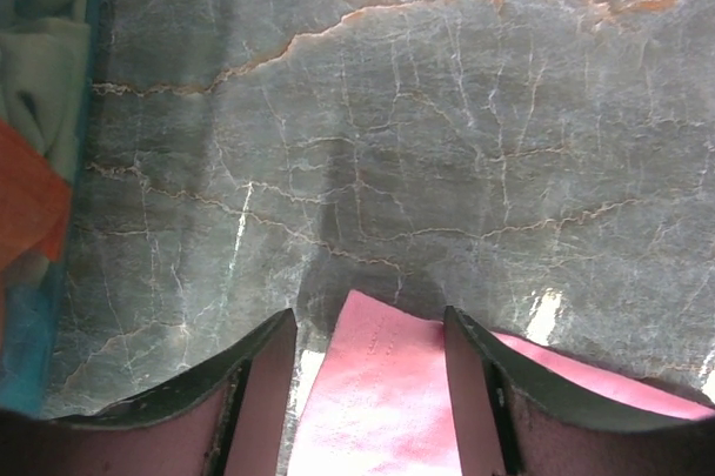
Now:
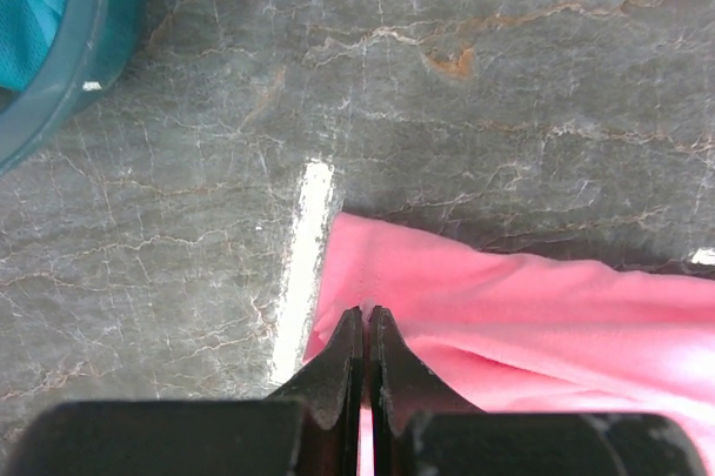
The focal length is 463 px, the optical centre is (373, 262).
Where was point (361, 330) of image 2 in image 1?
on the gripper
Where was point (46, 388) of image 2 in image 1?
out of view
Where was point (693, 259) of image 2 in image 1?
out of view
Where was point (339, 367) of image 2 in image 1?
on the gripper
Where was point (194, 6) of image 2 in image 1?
[107, 358]
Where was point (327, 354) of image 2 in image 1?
on the gripper
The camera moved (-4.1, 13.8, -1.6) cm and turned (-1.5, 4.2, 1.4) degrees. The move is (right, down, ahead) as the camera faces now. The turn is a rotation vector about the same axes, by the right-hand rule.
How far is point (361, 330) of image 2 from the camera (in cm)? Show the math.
Match in image 1: it moves with the camera, so can't triangulate
Estimated depth: about 12.2 cm
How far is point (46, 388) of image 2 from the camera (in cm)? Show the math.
Match in image 1: out of view, so can't triangulate
Estimated depth: about 23.2 cm
